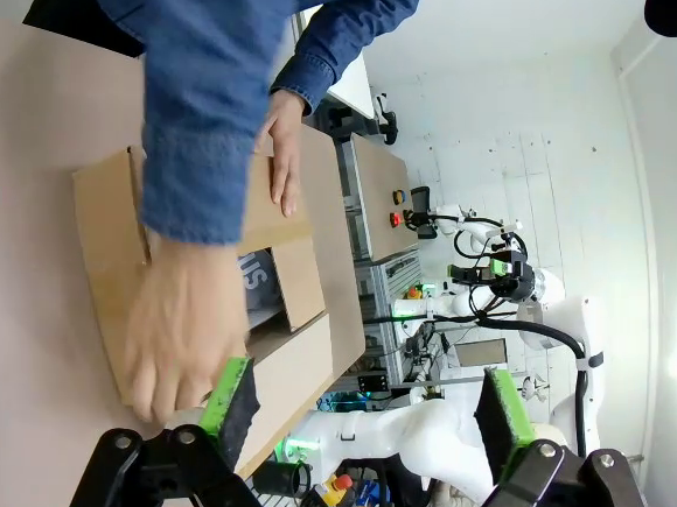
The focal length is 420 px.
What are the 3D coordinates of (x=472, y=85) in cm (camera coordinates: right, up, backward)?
(104.1, 132.8, -304.6)

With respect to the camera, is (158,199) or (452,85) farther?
(452,85)

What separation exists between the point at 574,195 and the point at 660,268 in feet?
2.912

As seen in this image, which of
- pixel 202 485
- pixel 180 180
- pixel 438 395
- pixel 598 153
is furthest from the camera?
pixel 598 153

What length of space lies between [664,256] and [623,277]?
40.0 centimetres

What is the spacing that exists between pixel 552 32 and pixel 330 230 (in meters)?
2.558

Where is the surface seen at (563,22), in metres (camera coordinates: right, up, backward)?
(1.499, 1.575, -2.281)

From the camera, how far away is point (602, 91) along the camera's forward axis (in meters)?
2.689

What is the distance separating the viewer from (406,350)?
1.986 m

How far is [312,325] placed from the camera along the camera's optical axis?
2.060 ft

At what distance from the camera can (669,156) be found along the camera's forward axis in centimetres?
215.8

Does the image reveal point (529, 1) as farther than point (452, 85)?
No

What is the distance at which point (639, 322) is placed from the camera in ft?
8.963

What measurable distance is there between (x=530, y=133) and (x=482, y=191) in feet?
1.978

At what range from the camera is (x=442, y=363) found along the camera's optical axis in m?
2.464

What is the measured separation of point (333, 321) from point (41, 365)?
2.258 ft

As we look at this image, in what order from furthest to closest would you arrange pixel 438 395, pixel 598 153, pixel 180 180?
pixel 598 153 → pixel 438 395 → pixel 180 180

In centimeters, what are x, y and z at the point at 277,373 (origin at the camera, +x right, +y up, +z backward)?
(-7.8, -15.2, -52.0)

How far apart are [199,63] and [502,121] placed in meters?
3.196

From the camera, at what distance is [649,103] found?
2.262 m

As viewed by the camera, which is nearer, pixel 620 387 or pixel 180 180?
pixel 180 180

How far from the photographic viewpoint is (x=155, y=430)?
0.433m

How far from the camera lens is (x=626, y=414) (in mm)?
2825
